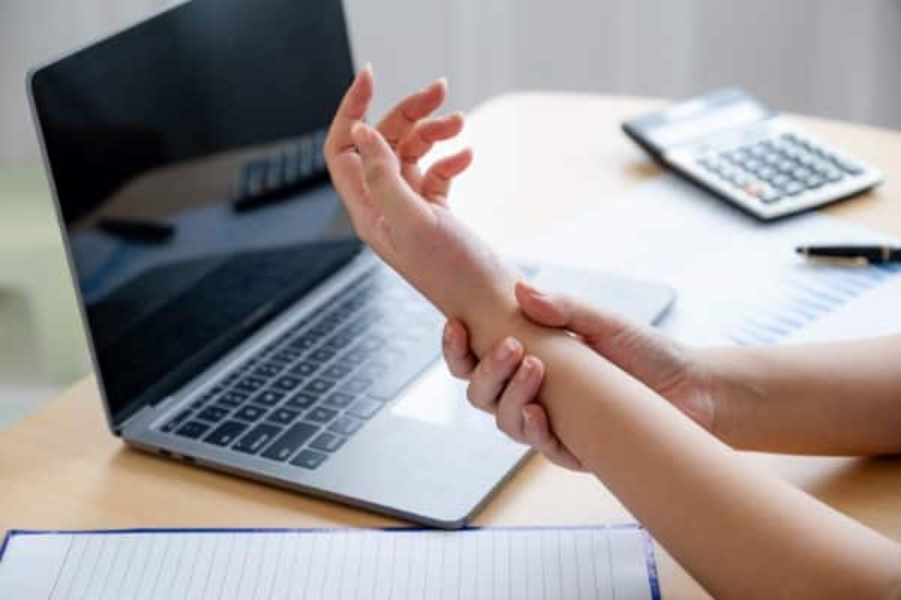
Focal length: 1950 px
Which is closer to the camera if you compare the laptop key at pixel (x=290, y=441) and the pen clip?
laptop key

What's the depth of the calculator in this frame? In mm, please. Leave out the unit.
1383

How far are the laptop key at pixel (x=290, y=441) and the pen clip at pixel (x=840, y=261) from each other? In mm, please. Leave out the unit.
404

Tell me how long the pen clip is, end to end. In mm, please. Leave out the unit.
41

